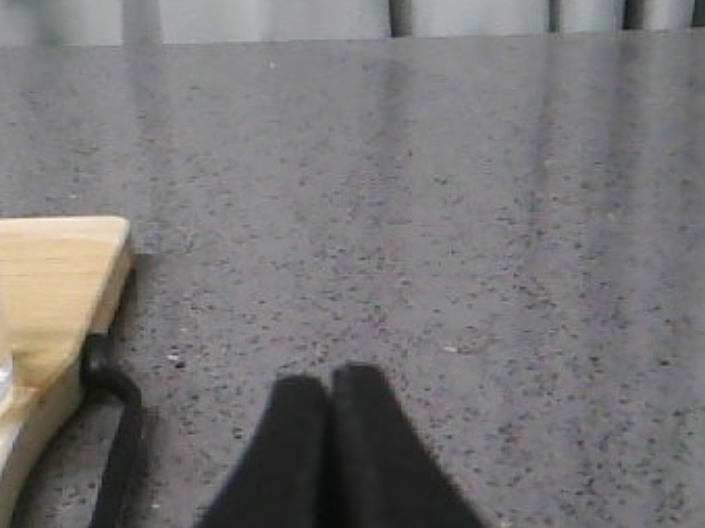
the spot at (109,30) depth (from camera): 71.2 centimeters
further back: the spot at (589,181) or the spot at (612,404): the spot at (589,181)
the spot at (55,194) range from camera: 45.2 centimeters
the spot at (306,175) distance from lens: 46.7 centimeters
